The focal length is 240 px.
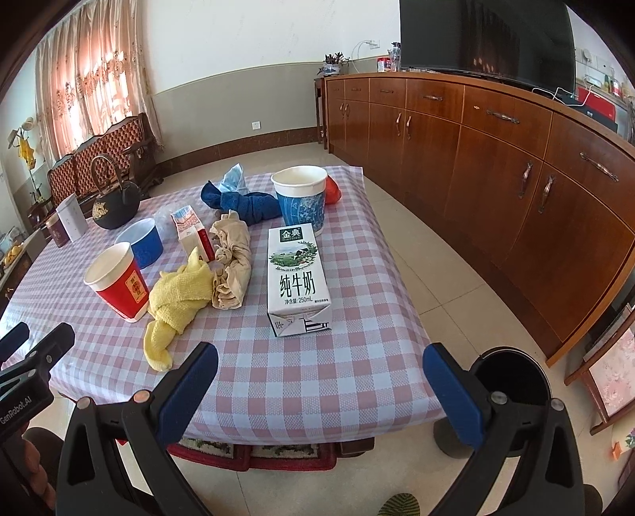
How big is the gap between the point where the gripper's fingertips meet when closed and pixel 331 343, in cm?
8.8

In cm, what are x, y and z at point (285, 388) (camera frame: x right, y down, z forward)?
(-2.8, 9.4, 18.2)

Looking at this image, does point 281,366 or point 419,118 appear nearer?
point 281,366

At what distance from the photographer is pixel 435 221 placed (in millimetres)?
1074

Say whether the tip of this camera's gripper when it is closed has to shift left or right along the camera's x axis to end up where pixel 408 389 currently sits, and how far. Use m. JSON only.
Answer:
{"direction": "right", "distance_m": 0.070}

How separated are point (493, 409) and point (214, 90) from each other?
2817 millimetres

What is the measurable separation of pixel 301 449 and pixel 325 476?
0.424ft

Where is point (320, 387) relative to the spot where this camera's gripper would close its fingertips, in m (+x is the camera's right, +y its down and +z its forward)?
(-0.001, 0.056, 0.052)

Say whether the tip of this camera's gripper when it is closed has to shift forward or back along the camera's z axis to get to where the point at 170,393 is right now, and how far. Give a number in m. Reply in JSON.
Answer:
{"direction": "back", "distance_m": 0.062}

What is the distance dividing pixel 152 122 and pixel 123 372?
107.73 inches

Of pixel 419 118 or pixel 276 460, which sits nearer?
pixel 276 460

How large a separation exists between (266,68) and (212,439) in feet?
9.244

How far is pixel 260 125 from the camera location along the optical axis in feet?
7.328

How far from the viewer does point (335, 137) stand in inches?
75.07

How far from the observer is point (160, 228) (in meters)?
0.354

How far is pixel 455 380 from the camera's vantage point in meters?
0.075

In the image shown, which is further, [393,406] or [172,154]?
[172,154]

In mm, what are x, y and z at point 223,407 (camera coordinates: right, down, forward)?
(-81, 112, 170)

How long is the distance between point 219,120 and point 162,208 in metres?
2.390

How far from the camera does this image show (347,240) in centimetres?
32.2

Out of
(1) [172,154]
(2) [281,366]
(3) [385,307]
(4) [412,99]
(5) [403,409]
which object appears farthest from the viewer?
(1) [172,154]

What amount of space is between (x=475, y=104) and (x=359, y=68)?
1668mm

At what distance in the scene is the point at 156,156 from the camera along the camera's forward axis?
2015 mm

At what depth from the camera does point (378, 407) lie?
0.166 m

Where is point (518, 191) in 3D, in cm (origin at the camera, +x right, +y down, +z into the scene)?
(66.3, -27.3, 58.1)

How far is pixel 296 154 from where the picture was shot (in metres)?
2.191

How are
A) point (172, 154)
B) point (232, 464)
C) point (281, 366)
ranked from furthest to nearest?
1. point (172, 154)
2. point (232, 464)
3. point (281, 366)
